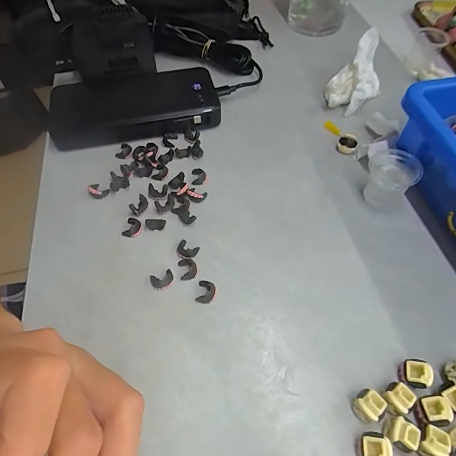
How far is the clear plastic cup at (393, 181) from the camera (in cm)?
27.4
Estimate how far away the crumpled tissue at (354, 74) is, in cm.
35.2
